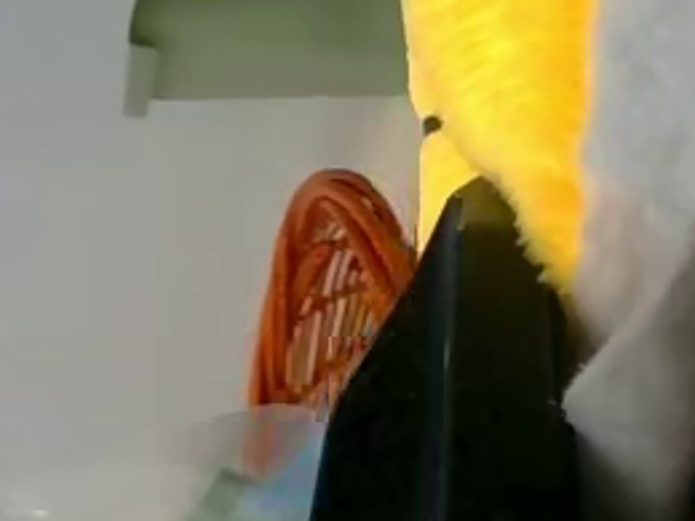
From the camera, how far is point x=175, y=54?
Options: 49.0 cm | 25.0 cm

49.0 cm

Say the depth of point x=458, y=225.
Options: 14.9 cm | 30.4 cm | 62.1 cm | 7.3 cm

7.3 cm

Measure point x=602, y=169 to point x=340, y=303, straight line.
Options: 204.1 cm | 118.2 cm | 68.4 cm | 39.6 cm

39.6 cm

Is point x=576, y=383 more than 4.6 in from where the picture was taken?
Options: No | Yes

No

